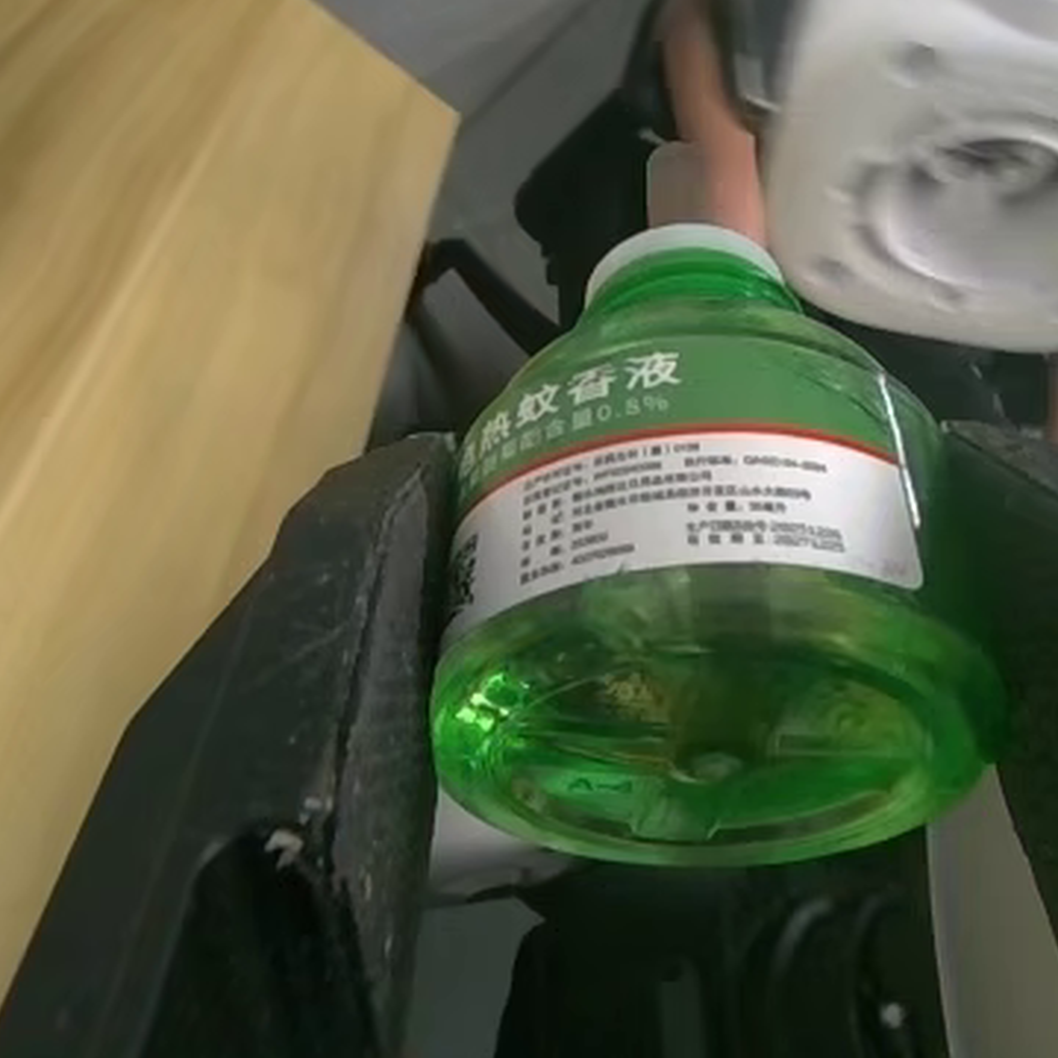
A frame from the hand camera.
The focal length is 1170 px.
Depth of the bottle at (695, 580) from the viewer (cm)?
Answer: 7.3
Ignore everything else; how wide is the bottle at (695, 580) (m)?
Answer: 0.035
